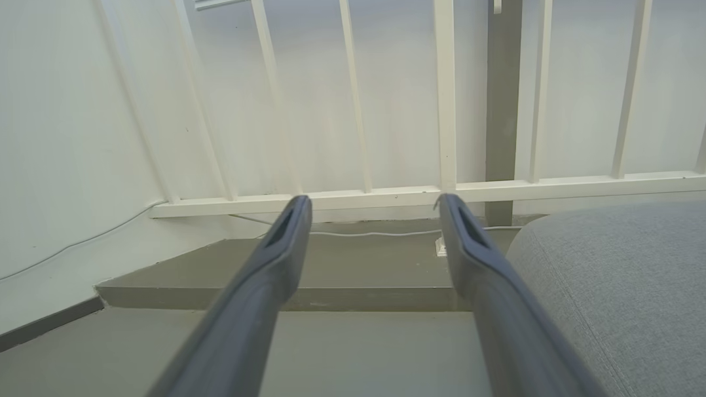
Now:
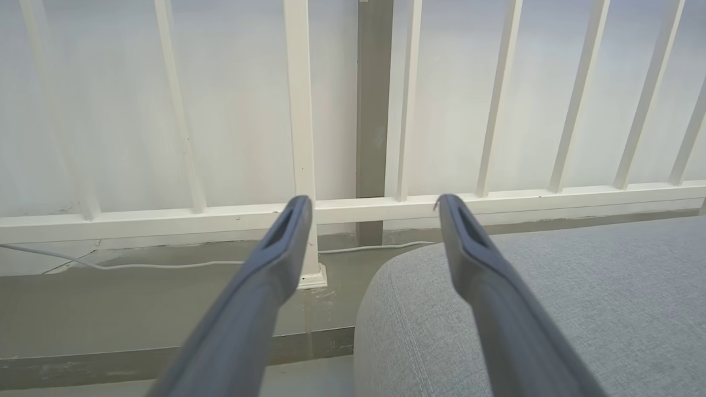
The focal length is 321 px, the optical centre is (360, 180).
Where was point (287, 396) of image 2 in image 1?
[439, 333]
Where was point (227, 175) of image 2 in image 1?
[377, 167]
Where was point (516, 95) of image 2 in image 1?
[655, 79]
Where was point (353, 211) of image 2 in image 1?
[487, 191]
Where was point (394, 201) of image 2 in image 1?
[526, 183]
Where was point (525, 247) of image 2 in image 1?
[654, 209]
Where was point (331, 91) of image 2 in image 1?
[462, 91]
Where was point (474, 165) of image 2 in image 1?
[609, 151]
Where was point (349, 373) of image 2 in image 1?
hidden
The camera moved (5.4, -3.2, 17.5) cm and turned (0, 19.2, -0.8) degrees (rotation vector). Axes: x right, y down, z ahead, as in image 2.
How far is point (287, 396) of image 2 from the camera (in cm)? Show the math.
Same point in image 1: (439, 333)
Lens distortion: small
Without the rotation = (439, 333) rotated by (0, -19.2, 0.8) degrees = (328, 330)
Parallax in y = 330 − 396 = -66 px
Pixels from centre = 330 − 180 = 150 px
Depth = (focal length × move down − pixels from centre × move ahead) / parallax = (321 × (-3.2) − 150 × 17.5) / (-66) = (-1027.2 − 2625) / (-66) = -3652.2 / (-66) = 55.3 cm
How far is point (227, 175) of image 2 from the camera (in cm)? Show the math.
Same point in image 1: (377, 167)
Lens distortion: small
Without the rotation = (377, 167) rotated by (0, -19.2, 0.8) degrees = (267, 166)
Parallax in x = 267 − 227 = 40 px
Pixels from centre = 267 − 360 = -93 px
Depth = (focal length × move right − pixels from centre × move ahead) / parallax = (321 × 5.4 − (-93) × 17.5) / 40 = (1733.4 − (-1627.5)) / 40 = 3360.9 / 40 = 84.0 cm
